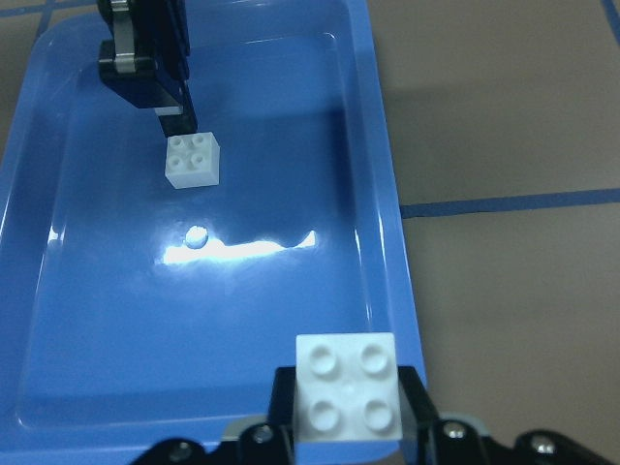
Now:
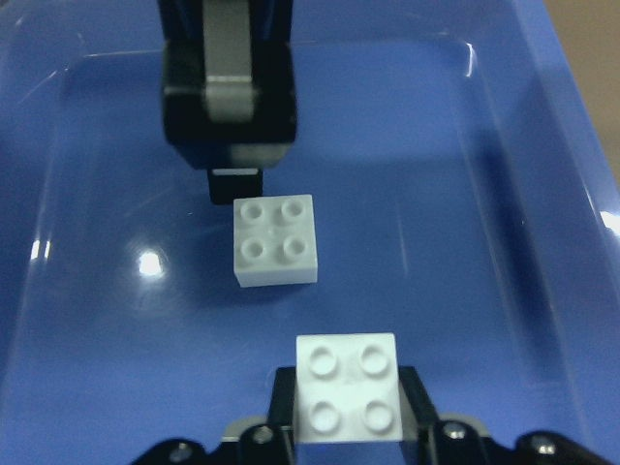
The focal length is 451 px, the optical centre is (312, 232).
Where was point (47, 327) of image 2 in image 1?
[69, 214]
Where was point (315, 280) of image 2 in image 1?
[217, 183]
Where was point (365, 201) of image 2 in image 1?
[253, 138]
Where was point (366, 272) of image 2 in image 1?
[249, 178]
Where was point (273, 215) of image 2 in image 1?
[189, 144]
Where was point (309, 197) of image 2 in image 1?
[210, 134]
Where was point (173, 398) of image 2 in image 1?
[135, 247]
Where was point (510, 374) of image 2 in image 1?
[324, 229]
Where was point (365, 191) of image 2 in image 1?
[254, 132]
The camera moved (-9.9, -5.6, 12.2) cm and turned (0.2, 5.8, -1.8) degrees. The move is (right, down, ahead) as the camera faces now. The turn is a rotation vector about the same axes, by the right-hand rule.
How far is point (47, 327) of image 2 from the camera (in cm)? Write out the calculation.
Same point in image 1: (69, 214)
Lens distortion: small
With the camera's turn undone = (69, 214) rotated by (-0.2, -5.8, 1.8) degrees = (7, 206)
Disparity in y = 206 - 327 = -121 px
Pixels from centre = 206 - 232 = -26 px
Depth = (focal length × move down - pixels from centre × move ahead) / disparity = (451 × (-5.6) - (-26) × 12.2) / (-121) = (-2525.6 - (-317.2)) / (-121) = -2208.4 / (-121) = 18.3 cm
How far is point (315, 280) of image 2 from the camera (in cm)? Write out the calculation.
Same point in image 1: (217, 183)
Lens distortion: small
With the camera's turn undone = (217, 183) rotated by (-0.2, -5.8, 1.8) degrees = (170, 180)
Disparity in x = 170 - 315 = -145 px
Pixels from centre = 170 - 312 = -142 px
Depth = (focal length × move right - pixels from centre × move ahead) / disparity = (451 × (-9.9) - (-142) × 12.2) / (-145) = (-4464.9 - (-1732.4)) / (-145) = -2732.5 / (-145) = 18.8 cm
